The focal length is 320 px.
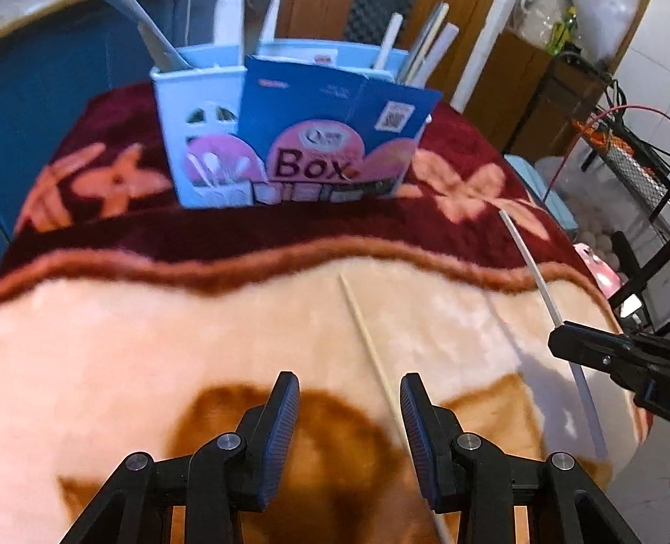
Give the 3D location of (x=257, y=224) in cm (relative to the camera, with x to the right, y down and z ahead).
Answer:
(-5.4, -3.3, 21.7)

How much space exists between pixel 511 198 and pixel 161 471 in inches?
16.12

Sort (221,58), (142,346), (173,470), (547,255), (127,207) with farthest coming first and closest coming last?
(547,255)
(127,207)
(221,58)
(142,346)
(173,470)

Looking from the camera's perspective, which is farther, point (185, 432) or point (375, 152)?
point (375, 152)

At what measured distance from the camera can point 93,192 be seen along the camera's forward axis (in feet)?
0.73

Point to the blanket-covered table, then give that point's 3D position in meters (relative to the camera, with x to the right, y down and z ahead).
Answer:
[153,337], at (-0.102, 0.034, 0.154)

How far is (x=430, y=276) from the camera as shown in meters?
0.21

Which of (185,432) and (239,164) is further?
(239,164)

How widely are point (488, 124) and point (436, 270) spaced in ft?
3.58

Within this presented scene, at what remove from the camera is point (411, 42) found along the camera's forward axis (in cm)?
111.4

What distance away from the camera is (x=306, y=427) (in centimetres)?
14.2

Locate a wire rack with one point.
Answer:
(638, 177)

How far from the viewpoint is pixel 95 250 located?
18.0 centimetres

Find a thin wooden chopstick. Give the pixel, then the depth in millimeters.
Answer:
[375, 353], 173 millimeters

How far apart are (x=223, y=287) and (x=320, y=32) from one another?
4.597 feet

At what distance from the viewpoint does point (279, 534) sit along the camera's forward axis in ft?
0.35

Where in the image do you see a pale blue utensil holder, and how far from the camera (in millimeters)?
[194, 115], 162 millimeters

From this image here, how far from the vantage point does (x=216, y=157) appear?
0.18 metres

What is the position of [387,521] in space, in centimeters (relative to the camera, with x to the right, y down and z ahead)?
(2.4, 11.9, 11.7)

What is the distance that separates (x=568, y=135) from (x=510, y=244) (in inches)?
22.65

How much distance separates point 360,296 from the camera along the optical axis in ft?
0.64
